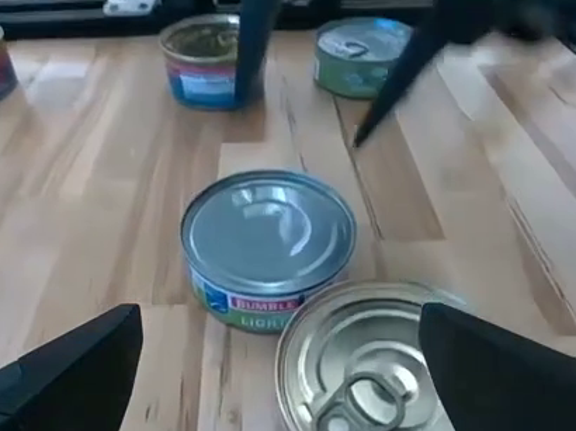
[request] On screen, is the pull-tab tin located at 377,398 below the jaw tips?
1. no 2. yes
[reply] 2. yes
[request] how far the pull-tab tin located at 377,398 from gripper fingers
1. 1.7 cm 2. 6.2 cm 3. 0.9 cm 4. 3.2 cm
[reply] 2. 6.2 cm
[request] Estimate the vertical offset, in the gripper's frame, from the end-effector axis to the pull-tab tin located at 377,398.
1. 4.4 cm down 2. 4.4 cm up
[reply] 1. 4.4 cm down
